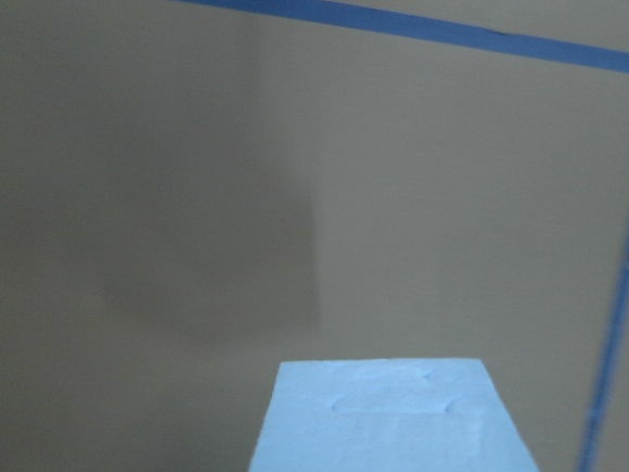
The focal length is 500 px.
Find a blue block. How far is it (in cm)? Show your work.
Pixel: (384, 422)
Opposite edges: (265, 423), (512, 423)
Span in the image = 512 - 265 = 247 px
True span ≈ 6.7 cm
Distance = focal length × true span / span in the image = 500 × 6.7 / 247 = 13.6 cm
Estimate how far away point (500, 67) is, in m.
0.237
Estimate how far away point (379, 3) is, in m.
0.223
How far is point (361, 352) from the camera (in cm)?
24.4
